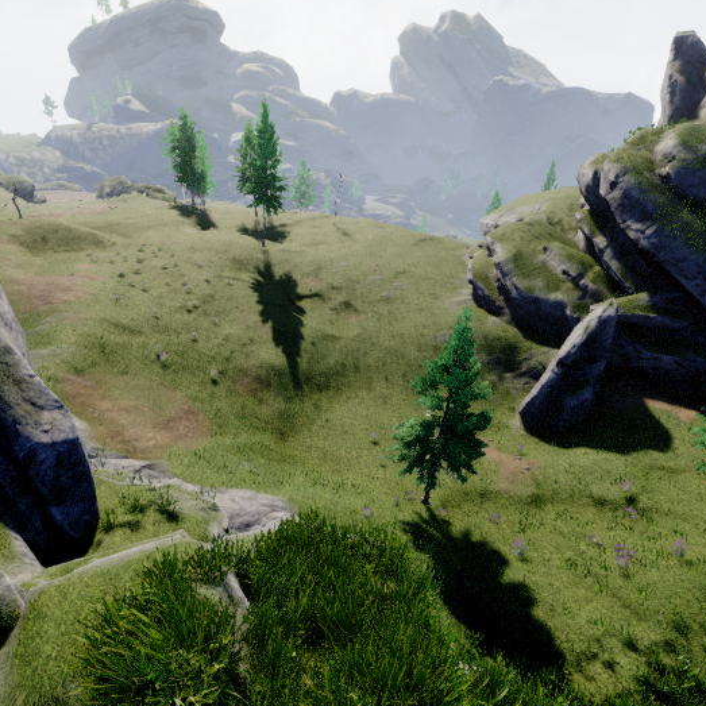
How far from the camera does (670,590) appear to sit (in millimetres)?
17417

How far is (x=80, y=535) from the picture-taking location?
11.2 metres

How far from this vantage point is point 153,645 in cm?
527

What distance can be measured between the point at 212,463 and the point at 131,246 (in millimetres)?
33067

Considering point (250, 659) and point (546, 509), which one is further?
point (546, 509)

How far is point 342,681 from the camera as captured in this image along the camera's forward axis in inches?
213

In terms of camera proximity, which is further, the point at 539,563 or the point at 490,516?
the point at 490,516

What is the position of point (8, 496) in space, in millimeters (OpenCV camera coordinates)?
(-7831, 3234, 9608)

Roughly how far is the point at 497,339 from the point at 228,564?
1262 inches

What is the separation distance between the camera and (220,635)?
5511 mm

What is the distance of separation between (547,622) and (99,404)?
2256 centimetres

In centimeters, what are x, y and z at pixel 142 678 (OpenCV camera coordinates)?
(-241, 370, 496)

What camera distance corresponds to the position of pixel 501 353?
35.6m

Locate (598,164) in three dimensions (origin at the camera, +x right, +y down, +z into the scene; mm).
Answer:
(20070, -15569, 35756)

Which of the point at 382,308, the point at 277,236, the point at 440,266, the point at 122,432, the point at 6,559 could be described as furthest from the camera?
the point at 277,236

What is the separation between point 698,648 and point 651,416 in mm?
14778

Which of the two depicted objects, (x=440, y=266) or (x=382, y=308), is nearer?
(x=382, y=308)

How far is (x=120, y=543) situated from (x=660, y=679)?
1681 cm

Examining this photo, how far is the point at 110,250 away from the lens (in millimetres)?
42677

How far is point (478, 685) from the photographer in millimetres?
8592

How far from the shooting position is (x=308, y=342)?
120 ft

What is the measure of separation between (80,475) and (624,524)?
22504mm

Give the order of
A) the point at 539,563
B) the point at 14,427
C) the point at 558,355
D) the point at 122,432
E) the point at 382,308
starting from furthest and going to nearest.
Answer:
the point at 382,308
the point at 558,355
the point at 122,432
the point at 539,563
the point at 14,427
